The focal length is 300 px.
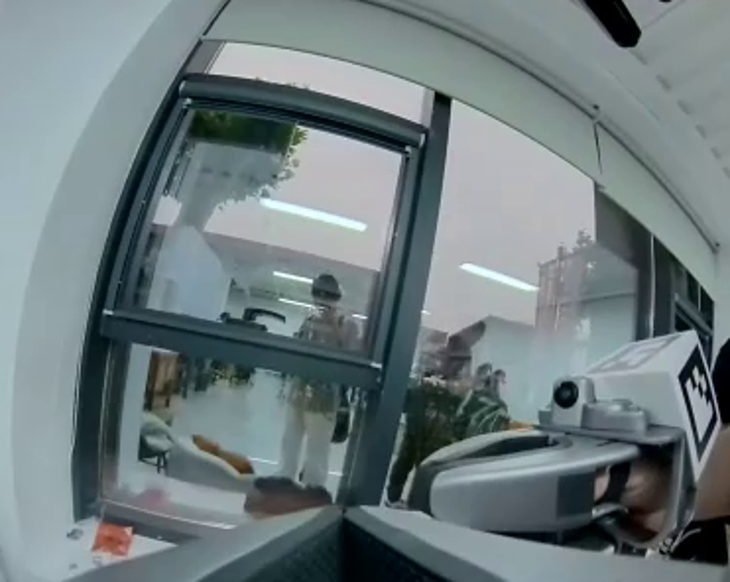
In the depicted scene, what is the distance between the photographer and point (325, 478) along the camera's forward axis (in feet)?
3.130

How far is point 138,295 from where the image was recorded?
0.768m

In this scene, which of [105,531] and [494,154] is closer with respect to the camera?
[105,531]

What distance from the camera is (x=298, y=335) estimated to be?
86.3 cm

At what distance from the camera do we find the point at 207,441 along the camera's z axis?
0.894m

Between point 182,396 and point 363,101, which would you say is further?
point 363,101

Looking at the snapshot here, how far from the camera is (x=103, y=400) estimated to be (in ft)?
2.308

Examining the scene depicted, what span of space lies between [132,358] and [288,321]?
611 millimetres

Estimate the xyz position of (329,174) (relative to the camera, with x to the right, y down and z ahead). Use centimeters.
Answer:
(-11.2, -39.0, 98.7)

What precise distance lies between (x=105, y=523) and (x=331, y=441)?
835 mm

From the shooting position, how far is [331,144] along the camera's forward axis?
3.305 ft

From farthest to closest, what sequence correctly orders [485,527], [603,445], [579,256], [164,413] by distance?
[579,256], [164,413], [603,445], [485,527]

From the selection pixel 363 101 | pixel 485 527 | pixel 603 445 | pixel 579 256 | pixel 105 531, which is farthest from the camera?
pixel 579 256

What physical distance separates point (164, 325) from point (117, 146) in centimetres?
53.1

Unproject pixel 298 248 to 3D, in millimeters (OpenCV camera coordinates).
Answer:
(-203, -134, 915)

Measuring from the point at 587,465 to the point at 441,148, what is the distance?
1.133 metres

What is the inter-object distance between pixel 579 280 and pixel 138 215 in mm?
1686

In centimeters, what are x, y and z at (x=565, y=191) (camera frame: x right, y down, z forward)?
(90.2, -48.7, 125.0)

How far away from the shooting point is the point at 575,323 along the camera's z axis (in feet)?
3.824

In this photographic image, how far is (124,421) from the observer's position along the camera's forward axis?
0.820 meters

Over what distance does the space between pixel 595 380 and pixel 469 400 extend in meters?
0.909

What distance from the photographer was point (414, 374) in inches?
36.72

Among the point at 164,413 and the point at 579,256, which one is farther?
the point at 579,256
